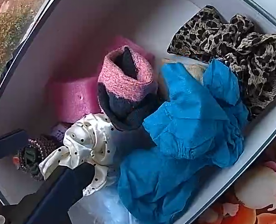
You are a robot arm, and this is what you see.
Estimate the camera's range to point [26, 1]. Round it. 74 inches.
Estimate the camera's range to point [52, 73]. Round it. 11 inches.
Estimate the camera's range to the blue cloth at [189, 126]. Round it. 7 inches.
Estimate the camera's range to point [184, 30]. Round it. 9 inches.
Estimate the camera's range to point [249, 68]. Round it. 7 inches.
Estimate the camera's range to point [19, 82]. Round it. 9 inches.
